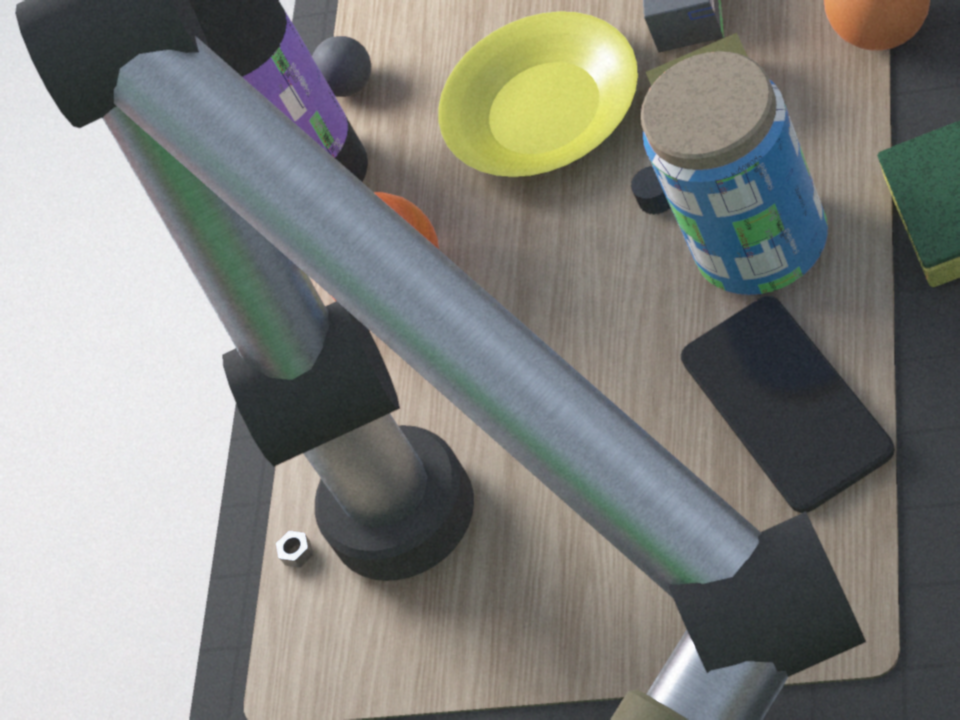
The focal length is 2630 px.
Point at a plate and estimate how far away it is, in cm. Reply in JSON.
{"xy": [537, 94], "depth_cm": 179.4}
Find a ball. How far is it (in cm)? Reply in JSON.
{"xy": [343, 64], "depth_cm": 182.3}
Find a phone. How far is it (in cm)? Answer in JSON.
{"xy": [787, 404], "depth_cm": 158.4}
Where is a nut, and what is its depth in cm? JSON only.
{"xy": [289, 544], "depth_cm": 165.1}
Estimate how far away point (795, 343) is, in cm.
160.7
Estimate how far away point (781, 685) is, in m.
1.330
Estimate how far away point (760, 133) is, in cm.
153.7
